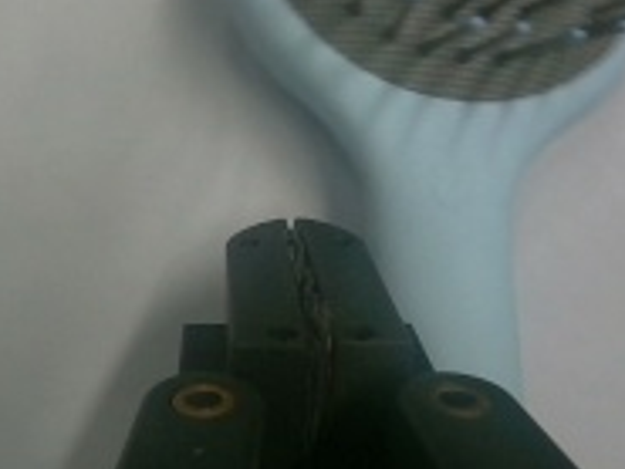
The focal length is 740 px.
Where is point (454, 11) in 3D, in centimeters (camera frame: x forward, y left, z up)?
(10.1, -1.8, 2.9)

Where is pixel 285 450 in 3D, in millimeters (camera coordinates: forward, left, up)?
(79, 3, -24)

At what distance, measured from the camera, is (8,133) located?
4.61 inches

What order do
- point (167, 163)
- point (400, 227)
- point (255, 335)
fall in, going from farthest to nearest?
point (167, 163) > point (400, 227) > point (255, 335)

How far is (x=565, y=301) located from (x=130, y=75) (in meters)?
0.083

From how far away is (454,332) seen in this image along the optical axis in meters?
0.100

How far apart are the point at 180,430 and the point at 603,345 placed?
8.4 cm

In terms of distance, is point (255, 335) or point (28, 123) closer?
point (255, 335)

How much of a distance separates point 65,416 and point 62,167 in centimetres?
4.0

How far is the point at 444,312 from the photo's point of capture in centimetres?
10.0

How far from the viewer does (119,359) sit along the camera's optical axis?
111 millimetres

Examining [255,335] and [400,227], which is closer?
[255,335]

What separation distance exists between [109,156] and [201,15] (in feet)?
0.101

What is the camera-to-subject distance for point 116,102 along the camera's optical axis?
0.400 feet

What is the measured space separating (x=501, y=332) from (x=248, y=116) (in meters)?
0.055

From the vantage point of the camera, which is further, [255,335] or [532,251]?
[532,251]

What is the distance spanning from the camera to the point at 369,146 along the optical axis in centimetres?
10.0

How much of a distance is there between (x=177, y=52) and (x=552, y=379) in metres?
0.083

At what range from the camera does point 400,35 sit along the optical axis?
0.100 meters

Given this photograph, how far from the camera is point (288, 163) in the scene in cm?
12.0

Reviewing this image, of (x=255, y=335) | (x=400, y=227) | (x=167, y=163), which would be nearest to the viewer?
(x=255, y=335)

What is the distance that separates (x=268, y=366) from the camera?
0.079m

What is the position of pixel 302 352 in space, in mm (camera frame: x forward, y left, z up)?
(79, 1, -13)
